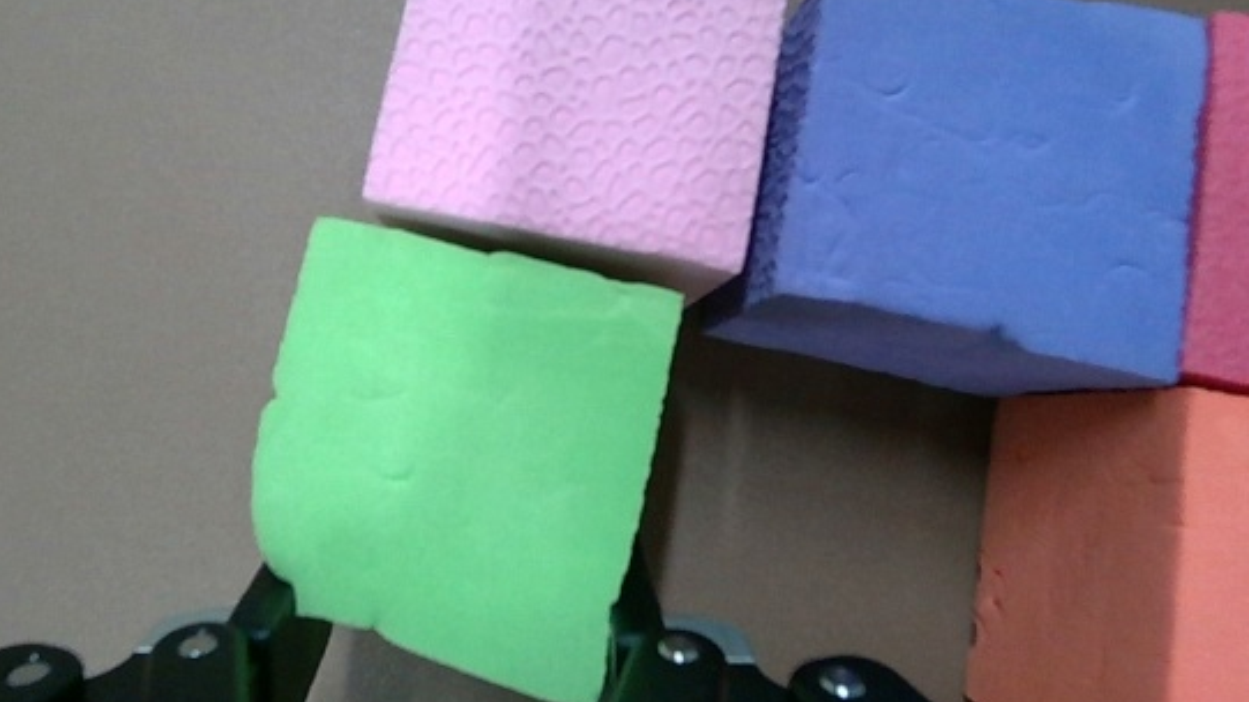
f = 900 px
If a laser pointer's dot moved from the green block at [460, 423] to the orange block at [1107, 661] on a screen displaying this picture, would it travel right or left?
right

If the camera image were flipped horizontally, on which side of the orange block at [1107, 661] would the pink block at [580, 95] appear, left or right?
right

